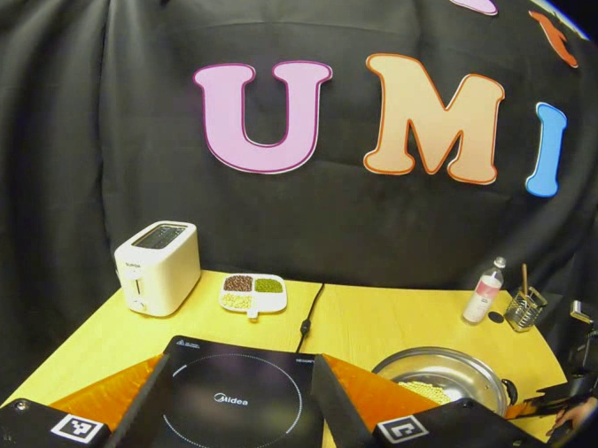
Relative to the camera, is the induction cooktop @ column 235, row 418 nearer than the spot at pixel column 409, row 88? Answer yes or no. Yes.
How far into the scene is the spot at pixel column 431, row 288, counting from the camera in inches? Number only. 28.3
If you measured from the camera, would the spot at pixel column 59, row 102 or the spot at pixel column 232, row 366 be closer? spot at pixel column 232, row 366
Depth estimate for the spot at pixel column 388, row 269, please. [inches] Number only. 27.6
